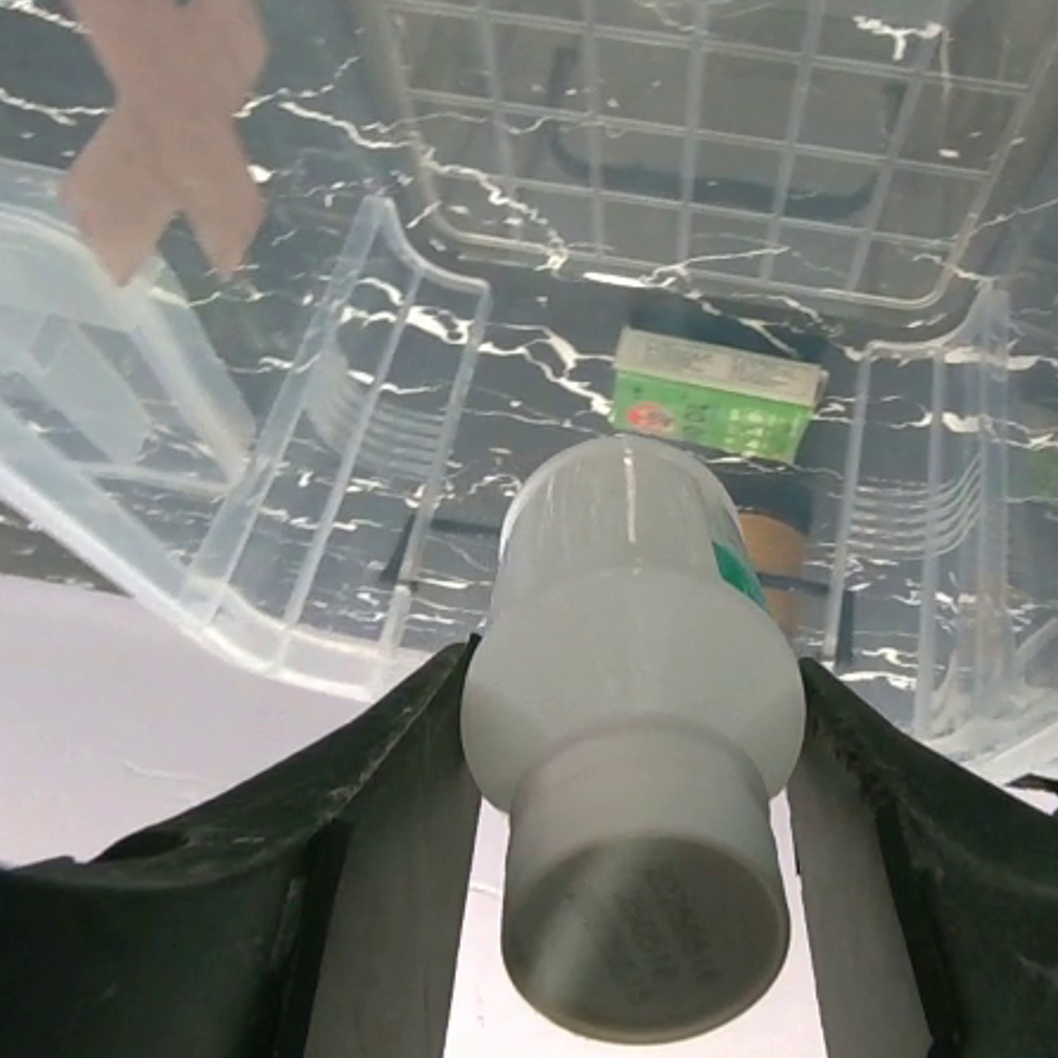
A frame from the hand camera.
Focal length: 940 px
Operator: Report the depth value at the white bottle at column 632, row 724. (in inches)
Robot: 4.2 in
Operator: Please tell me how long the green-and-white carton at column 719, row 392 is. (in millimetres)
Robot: 57 mm
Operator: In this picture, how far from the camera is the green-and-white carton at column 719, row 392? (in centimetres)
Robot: 26.3 cm
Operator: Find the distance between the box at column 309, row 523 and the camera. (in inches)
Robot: 18.2 in
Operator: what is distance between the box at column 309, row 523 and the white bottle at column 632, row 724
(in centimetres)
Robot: 39.5 cm
